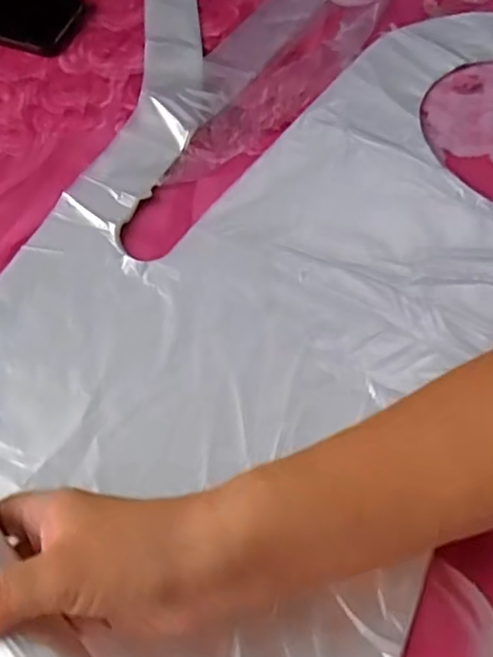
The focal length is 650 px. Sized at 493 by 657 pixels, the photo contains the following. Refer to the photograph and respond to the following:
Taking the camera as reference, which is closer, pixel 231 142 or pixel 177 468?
pixel 177 468

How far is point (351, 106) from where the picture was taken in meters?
0.505

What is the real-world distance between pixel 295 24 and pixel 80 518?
467 mm

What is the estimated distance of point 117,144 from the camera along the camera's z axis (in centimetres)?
47.2

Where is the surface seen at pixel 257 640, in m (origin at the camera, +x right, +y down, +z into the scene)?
(0.005, 0.151, 0.327)

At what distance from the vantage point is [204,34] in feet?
1.809

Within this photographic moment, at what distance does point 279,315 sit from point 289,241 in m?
0.059

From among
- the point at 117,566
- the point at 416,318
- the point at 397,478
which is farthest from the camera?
the point at 416,318

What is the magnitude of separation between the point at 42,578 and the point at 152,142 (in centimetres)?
32.7

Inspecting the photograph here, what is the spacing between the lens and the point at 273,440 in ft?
1.241

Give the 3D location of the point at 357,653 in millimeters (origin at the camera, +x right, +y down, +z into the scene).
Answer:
(53, 155, 326)

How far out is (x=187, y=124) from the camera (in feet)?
1.582

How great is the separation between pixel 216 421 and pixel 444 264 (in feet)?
0.631

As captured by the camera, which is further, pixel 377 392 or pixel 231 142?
pixel 231 142

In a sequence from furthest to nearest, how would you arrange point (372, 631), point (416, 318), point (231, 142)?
point (231, 142) > point (416, 318) > point (372, 631)

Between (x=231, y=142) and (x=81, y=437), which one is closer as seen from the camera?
(x=81, y=437)

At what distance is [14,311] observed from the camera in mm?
402

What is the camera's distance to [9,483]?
0.353 m

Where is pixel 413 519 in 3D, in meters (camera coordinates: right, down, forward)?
(0.071, 0.081, 0.287)

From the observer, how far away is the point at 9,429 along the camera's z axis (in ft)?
1.204

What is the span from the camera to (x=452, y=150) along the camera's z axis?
0.499m

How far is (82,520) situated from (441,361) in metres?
0.236

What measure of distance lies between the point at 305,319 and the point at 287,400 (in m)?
0.055
